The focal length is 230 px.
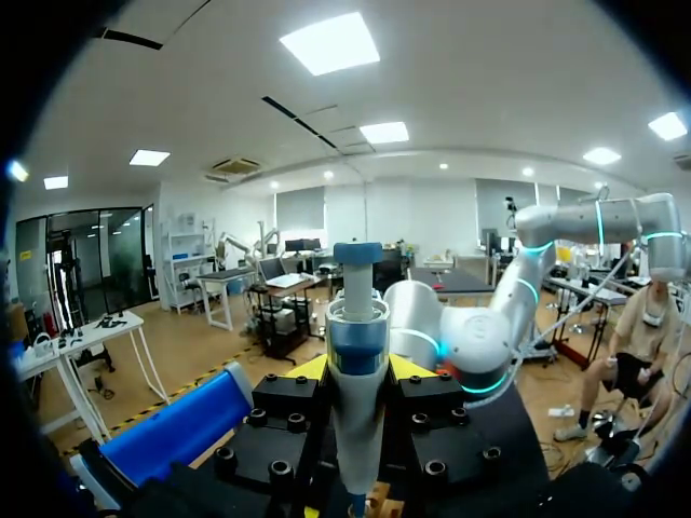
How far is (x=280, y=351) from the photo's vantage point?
7.330 ft

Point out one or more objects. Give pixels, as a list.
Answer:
- pipette [356,367]

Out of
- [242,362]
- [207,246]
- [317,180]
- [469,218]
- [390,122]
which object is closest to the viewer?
[242,362]

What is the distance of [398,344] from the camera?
0.276m

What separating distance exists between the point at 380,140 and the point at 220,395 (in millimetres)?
3456

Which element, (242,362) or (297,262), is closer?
(242,362)

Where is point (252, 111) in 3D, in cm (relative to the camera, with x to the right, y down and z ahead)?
(-113.1, -171.5, 186.5)

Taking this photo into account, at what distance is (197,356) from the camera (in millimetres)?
1952

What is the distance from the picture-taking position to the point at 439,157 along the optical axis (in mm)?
3461

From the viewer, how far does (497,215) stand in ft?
14.750

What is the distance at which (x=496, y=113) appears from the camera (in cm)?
181.2

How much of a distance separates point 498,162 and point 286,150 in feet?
12.192

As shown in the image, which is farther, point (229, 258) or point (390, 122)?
point (229, 258)

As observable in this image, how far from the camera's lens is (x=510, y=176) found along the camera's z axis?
13.020ft

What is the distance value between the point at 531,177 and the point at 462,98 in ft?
11.257

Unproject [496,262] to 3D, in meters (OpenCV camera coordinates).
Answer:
(2.882, -0.137, 4.113)

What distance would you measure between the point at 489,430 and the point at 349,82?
8.015 ft

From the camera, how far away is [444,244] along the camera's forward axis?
193.64 inches
